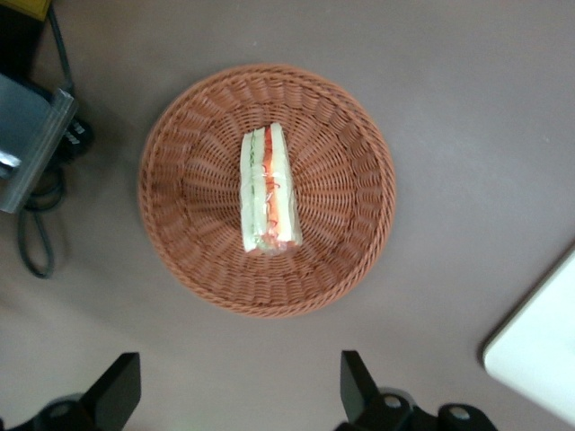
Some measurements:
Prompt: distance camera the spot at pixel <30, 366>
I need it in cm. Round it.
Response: 53

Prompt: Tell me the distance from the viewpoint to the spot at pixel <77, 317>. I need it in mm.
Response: 507

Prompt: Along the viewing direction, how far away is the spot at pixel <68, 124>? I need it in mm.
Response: 375

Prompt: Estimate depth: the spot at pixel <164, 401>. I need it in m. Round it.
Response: 0.54

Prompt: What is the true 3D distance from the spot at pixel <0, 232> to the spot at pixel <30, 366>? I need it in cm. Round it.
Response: 21

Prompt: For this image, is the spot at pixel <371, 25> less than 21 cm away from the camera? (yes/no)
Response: No

